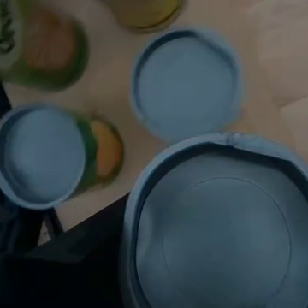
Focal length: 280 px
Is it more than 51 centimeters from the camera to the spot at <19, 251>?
no
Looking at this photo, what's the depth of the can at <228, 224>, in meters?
around 0.084 meters
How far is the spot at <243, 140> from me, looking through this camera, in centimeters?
around 7.8 centimeters
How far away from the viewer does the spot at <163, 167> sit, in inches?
around 3.3 inches
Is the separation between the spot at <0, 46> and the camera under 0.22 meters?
yes
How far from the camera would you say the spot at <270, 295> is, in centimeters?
around 7.8 centimeters
